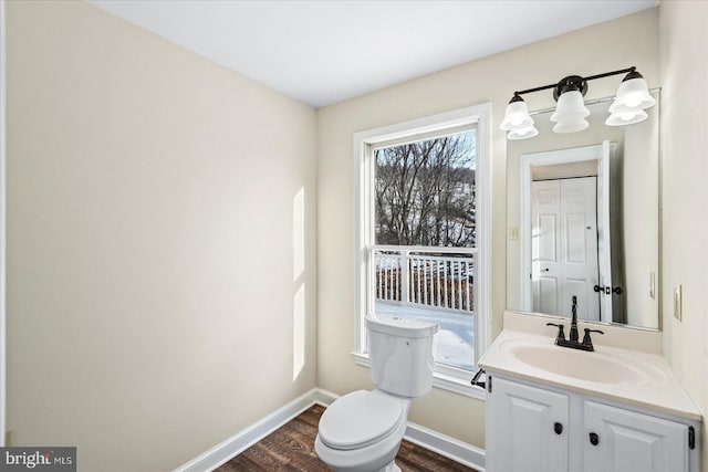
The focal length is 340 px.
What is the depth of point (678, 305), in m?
1.300
